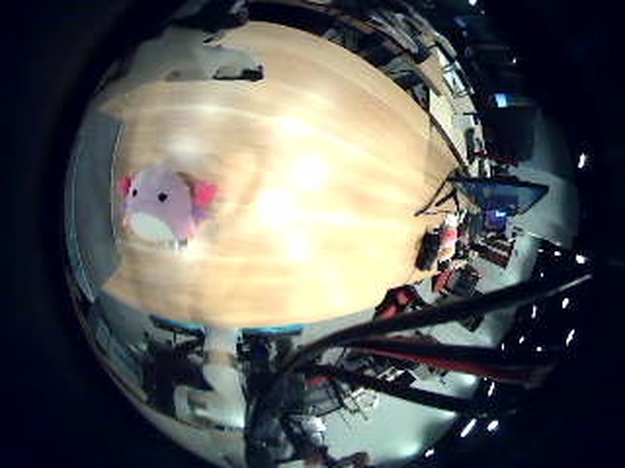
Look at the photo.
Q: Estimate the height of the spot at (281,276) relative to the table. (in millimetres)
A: 0
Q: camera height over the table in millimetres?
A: 275
